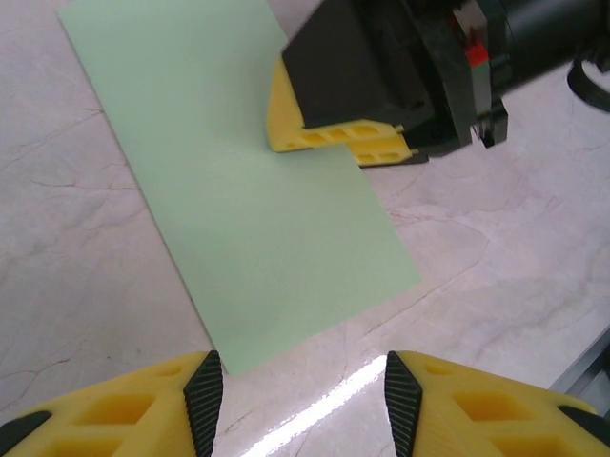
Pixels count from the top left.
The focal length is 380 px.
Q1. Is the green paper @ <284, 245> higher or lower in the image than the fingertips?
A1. higher

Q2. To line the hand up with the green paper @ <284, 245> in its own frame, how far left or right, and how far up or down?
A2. 0.8 cm to the left and 2.2 cm down

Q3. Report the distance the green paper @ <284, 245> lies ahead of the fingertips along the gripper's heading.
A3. 10.6 cm

